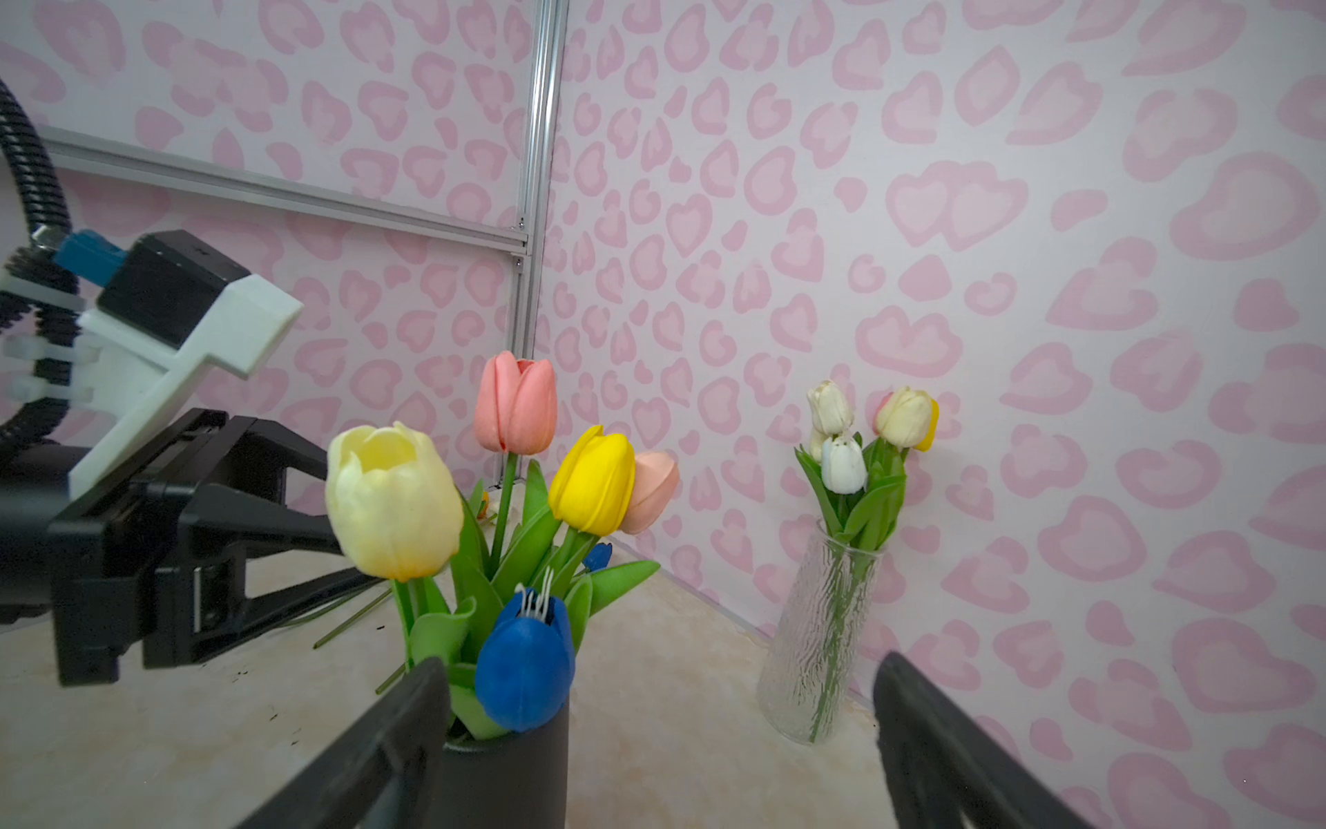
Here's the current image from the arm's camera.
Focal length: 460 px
**If every pixel's x were replaced by width minus x, which side would the yellow tulip at (394, 499) land on, left or right?**
right

**Suppose you list the objects from nearest to farthest relative to the camera. Is the yellow tulip at (394, 499) listed earlier than the orange tulip at (518, 387)?**
yes

**To slide the leaf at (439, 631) to the nearest side edge of the photo, which way should it move, right or left?**
left

**Using a depth slice that isolates whichever of the yellow tulip at (394, 499) and the orange tulip at (518, 387) is nearer, would the slice exclude the orange tulip at (518, 387)?**
yes

**Which side of the image centre is crowded by the leaf, right or left?**
left

**If the robot turned its wrist camera as little as possible so that the yellow tulip at (394, 499) ended up dead centre, would it turn left or right?**
left

